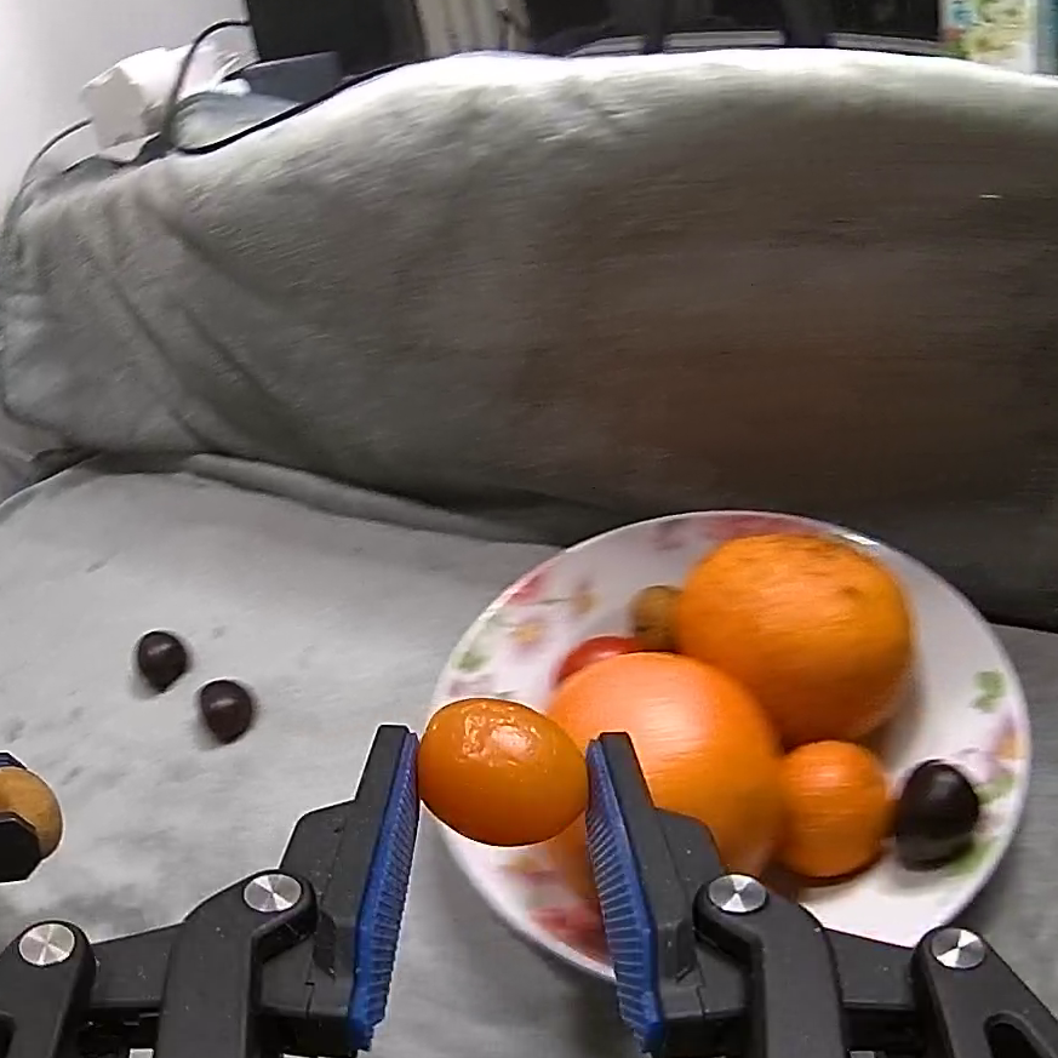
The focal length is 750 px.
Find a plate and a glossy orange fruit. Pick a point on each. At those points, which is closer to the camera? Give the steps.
Plate: pixel (962, 714), depth ~ 18.8 cm
Glossy orange fruit: pixel (498, 773), depth ~ 11.0 cm
Compare the depths: 11.0 < 18.8
Closer: glossy orange fruit
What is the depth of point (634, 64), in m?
0.202
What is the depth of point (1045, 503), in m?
0.204
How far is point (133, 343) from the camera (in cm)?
40.8
